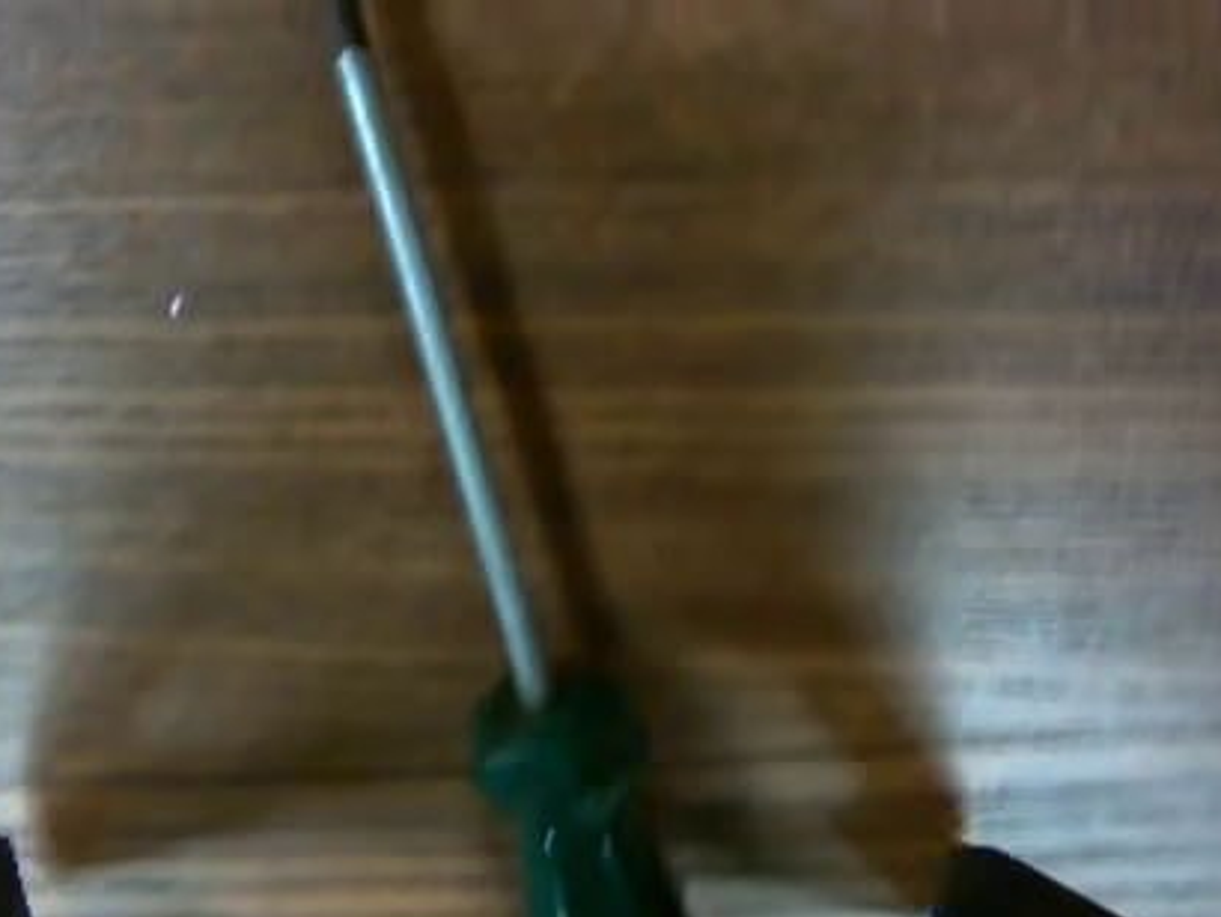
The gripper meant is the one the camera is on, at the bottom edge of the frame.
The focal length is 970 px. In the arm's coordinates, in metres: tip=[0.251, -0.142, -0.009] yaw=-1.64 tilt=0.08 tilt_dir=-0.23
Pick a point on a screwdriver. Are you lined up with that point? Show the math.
Screwdriver: at (573, 820)
Spot straight below the gripper: (474, 862)
Offset right in the image ≈ 0.008 m
Offset up in the image ≈ 0.013 m
Image right, in the arm's axes = (cos(yaw), sin(yaw)) = (cos(-1.64), sin(-1.64)) = (-0.069, -0.998)
Image up, in the arm's axes = (-sin(yaw), cos(yaw)) = (0.998, -0.069)
Move = offset right · image right + offset up · image up = 0.008 · (-0.069, -0.998) + 0.013 · (0.998, -0.069) = (0.012, -0.009) m
Goal = tip + move = (0.251, -0.142) + (0.012, -0.009) = (0.263, -0.151) m
Length of the move = √(0.012² + (-0.009)²) = 0.015 m
Lined up (within 0.02 m)? 0.015 < 0.02, so yes
